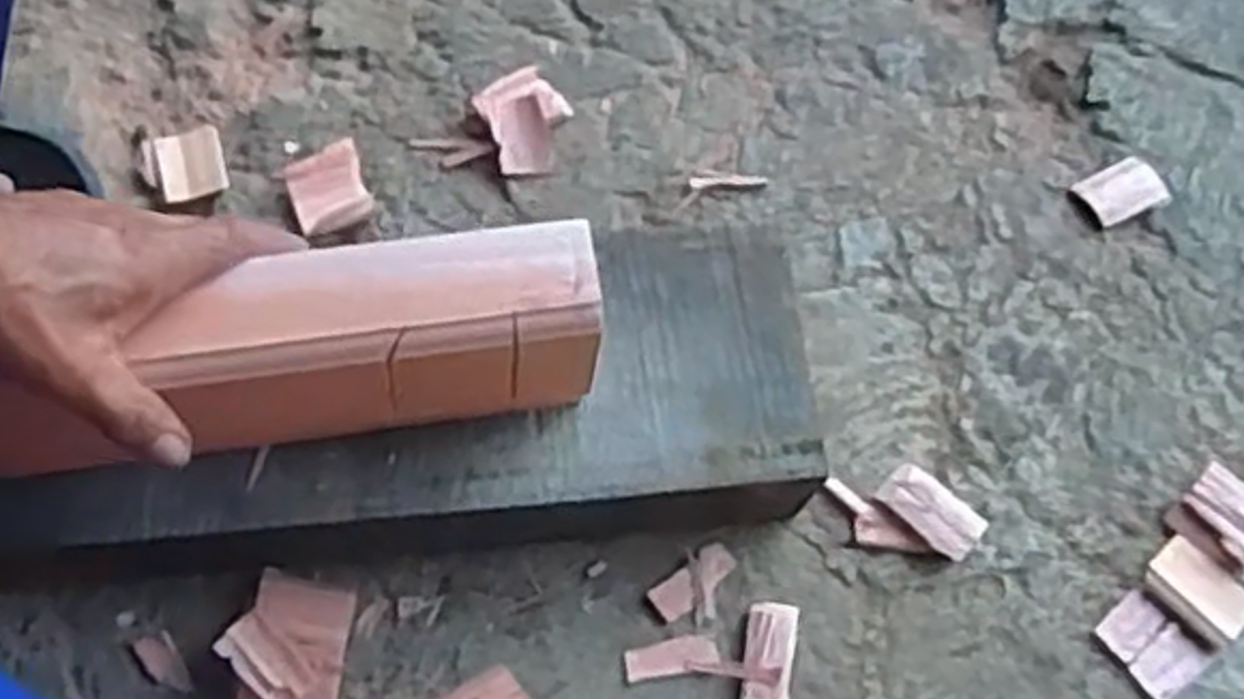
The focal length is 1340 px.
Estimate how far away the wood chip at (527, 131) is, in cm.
81.1
